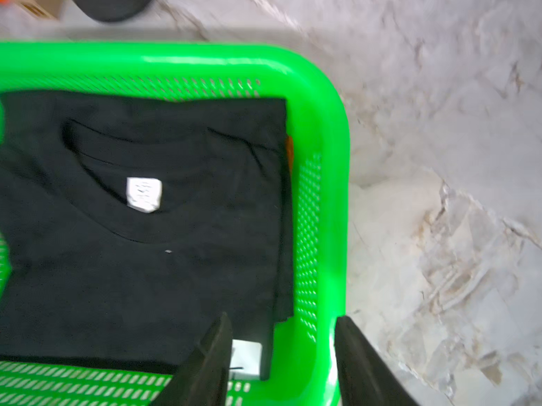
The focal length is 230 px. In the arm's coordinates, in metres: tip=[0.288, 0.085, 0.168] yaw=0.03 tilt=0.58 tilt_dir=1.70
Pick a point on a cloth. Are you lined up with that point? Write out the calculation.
Cloth: pixel (122, 281)
Spot straight below the gripper: (294, 268)
Gap right in the image ≈ -0.166 m
Gap up in the image ≈ -0.014 m
Image right, in the arm's axes = (cos(yaw), sin(yaw)) = (cos(0.03), sin(0.03)) = (1.000, 0.030)
Image up, in the arm's axes = (-sin(yaw), cos(yaw)) = (-0.030, 1.000)
Move = gap right × image right + gap up × image up = -0.166 × (1.000, 0.030) + (-0.014) × (-0.030, 1.000) = (-0.166, -0.019) m
New position = tip + move = (0.288, 0.085) + (-0.166, -0.019) = (0.122, 0.066) m
Length of the move = √((-0.166)² + (-0.019)²) = 0.167 m
Lined up (within 0.02 m)? 0.167 ≥ 0.02, so no
